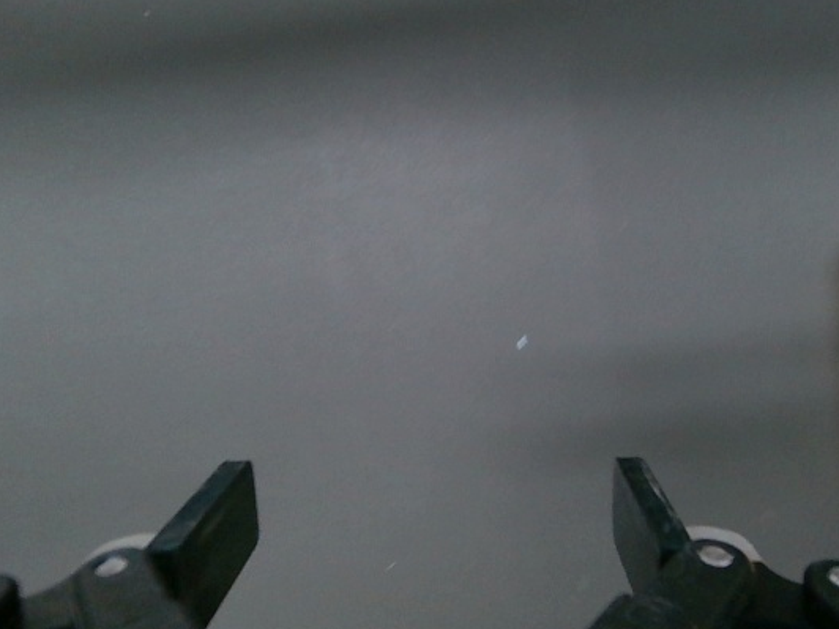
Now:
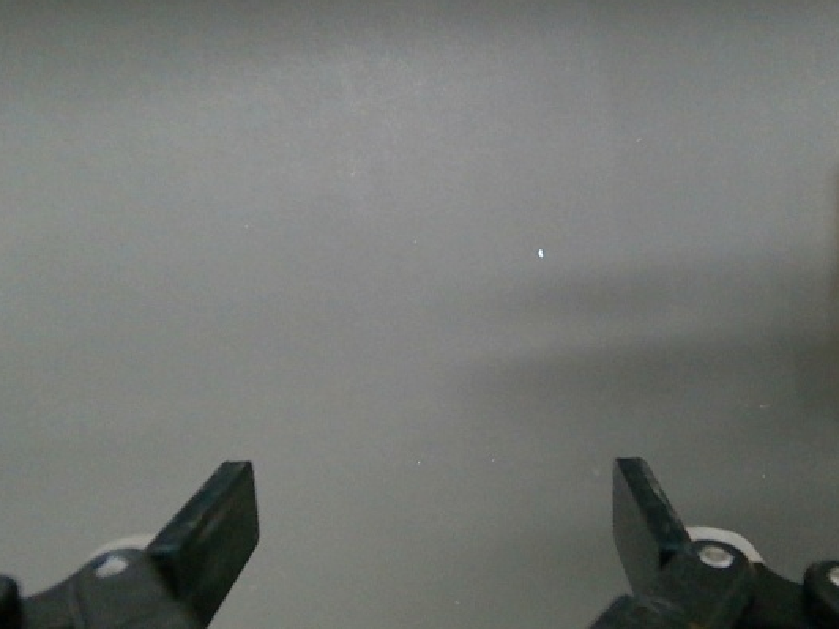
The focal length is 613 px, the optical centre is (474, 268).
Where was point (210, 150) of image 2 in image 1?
[190, 232]
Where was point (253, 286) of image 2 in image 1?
[226, 370]
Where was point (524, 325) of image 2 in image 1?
[505, 418]
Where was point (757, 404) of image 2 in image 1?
[761, 512]
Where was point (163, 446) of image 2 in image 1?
[124, 539]
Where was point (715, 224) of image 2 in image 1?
[706, 314]
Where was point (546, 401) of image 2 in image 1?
[529, 501]
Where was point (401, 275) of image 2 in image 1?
[377, 362]
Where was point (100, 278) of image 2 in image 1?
[74, 358]
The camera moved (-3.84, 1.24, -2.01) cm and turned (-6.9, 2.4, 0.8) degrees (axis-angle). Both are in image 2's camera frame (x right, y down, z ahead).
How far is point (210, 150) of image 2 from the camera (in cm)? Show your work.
In image 1: (190, 232)
Lens distortion: small
Corrected for the turn = (190, 232) rotated by (6.9, -2.4, -0.8) degrees = (153, 160)
Parallax in x = 153 - 210 = -57 px
Pixels from centre = 153 - 474 = -321 px
Depth = (focal length * move right - pixels from centre * move ahead) / parallax = (613 * (-3.84) - (-321) * (-2.01)) / (-57) = (-2353.92 - 645.21) / (-57) = -2999.13 / (-57) = 52.6 cm
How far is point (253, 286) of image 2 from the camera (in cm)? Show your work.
In image 1: (226, 370)
Lens distortion: small
Corrected for the turn = (226, 370) rotated by (6.9, -2.4, -0.8) degrees = (200, 300)
Parallax in x = 200 - 253 = -53 px
Pixels from centre = 200 - 474 = -274 px
Depth = (focal length * move right - pixels from centre * move ahead) / parallax = (613 * (-3.84) - (-274) * (-2.01)) / (-53) = (-2353.92 - 550.74) / (-53) = -2904.66 / (-53) = 54.8 cm
